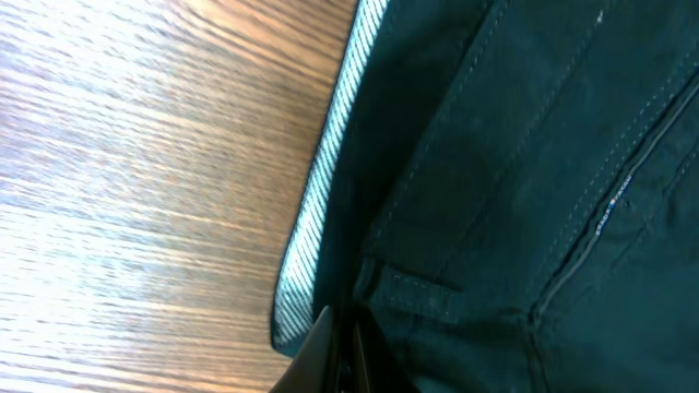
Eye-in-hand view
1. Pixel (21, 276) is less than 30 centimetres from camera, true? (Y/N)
Y
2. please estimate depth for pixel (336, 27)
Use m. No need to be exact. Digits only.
0.11
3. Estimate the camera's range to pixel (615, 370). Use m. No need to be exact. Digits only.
0.20
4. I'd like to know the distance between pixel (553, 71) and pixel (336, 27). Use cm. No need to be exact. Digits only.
9
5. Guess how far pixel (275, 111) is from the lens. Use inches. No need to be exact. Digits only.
5
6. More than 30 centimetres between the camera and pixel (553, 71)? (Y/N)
N
